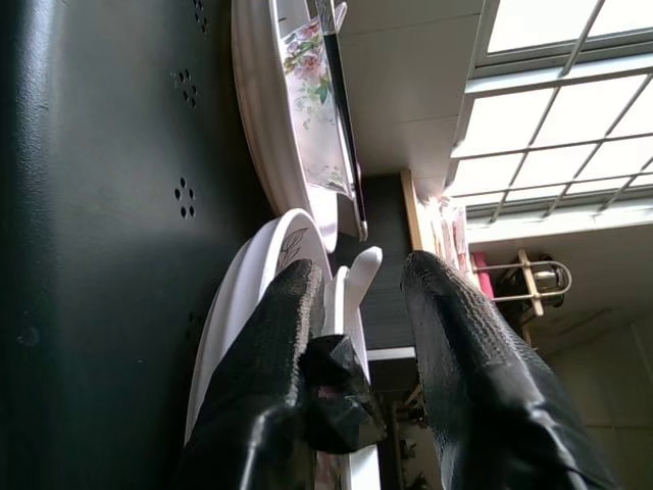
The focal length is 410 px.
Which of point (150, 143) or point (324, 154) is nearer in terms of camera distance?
point (150, 143)

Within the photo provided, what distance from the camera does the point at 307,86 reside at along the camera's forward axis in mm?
273

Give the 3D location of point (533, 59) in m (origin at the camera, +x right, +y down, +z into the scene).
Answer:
(0.428, -0.374, 0.855)

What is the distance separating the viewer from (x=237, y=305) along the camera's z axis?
0.152 meters

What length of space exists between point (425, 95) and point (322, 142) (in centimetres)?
56.9

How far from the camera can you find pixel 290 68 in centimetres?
27.9

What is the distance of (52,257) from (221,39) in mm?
196

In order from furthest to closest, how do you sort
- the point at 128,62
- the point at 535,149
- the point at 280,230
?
the point at 535,149, the point at 280,230, the point at 128,62

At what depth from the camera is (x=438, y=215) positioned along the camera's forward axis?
1070 mm

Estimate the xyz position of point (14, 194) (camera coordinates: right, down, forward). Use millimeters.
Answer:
(-74, -11, 97)

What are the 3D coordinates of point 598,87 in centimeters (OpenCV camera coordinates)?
(60.3, -33.9, 91.5)

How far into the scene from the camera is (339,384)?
6.9cm

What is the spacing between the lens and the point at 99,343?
11.4 cm

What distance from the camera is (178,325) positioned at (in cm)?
15.7

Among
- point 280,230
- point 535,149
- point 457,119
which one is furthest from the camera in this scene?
point 535,149

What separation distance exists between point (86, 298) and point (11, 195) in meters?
0.031

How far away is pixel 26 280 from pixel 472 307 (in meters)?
0.098

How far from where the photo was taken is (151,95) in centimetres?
16.5

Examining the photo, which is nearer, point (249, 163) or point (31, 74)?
point (31, 74)

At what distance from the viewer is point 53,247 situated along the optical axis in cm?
10.4

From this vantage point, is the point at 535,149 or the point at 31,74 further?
the point at 535,149

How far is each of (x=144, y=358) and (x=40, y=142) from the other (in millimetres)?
70

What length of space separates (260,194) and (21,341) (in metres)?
0.212
